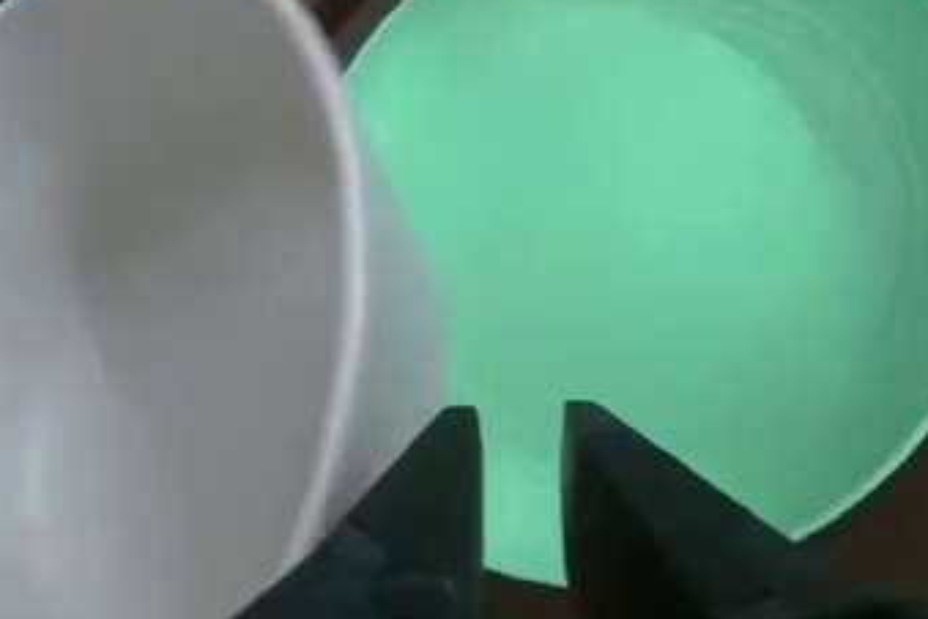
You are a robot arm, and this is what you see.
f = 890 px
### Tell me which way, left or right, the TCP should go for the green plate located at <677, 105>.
right

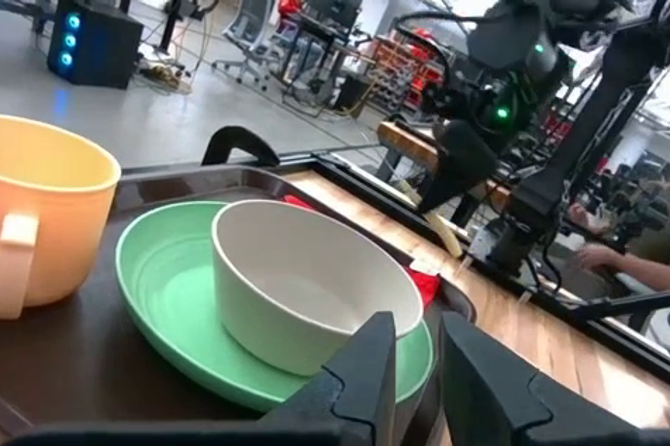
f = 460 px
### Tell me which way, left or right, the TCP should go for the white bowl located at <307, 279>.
left

